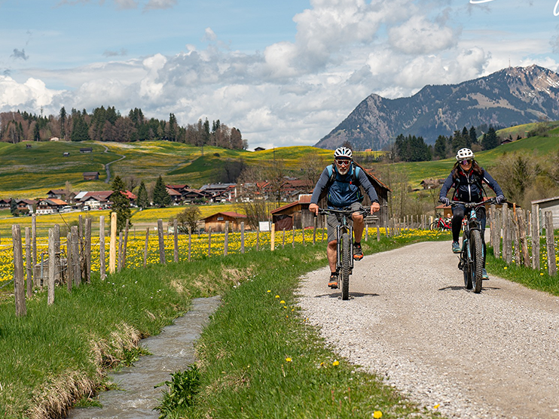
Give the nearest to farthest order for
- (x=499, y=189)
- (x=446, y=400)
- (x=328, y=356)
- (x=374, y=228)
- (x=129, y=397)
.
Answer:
(x=446, y=400)
(x=328, y=356)
(x=129, y=397)
(x=499, y=189)
(x=374, y=228)

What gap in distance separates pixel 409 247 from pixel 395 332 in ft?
106

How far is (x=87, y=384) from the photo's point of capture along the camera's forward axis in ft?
33.5

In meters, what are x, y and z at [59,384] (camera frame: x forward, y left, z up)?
(9.38, 3.10, -2.47)

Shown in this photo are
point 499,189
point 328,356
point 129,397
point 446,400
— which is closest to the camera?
point 446,400

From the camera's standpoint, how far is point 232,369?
9.17m

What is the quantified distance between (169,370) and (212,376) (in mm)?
2356

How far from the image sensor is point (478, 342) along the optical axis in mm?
8490

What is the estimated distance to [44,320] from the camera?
11.7m

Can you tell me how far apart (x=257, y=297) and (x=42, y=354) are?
5.95 metres

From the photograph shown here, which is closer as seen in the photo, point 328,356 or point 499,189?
point 328,356

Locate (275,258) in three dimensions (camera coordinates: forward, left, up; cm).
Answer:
(2788, 17, -206)

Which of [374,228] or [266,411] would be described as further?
[374,228]

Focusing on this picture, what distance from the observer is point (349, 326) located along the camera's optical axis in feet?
33.2

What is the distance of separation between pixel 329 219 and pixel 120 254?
1472 cm

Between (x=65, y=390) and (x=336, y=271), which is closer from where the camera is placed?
(x=65, y=390)

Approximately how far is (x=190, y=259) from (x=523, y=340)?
21886 mm

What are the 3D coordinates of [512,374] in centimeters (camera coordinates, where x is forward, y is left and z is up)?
(688, -241, -171)

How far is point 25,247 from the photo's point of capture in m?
14.9

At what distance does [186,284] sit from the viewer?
21204mm

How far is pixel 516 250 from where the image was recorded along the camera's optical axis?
19.1m

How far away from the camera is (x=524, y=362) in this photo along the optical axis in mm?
7353

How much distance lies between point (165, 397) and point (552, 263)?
9728 mm
